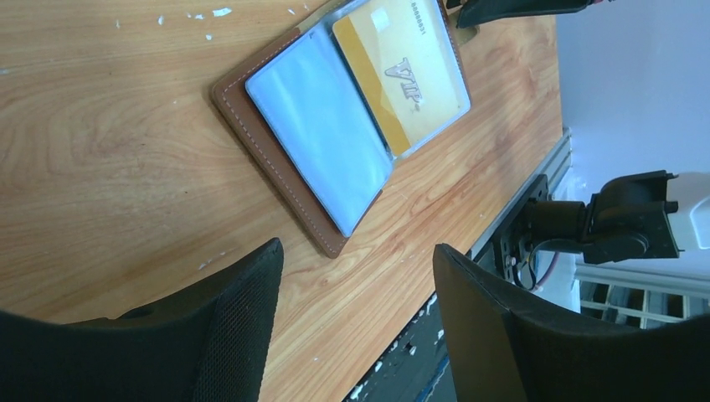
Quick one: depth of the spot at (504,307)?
about 8.1 cm
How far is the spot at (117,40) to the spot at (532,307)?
about 14.9 cm
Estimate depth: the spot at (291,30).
about 17.4 cm
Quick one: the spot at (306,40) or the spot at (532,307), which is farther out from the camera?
the spot at (306,40)
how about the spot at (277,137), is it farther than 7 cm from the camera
yes
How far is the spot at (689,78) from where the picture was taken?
about 53.8 cm
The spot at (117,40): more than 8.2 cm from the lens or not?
yes
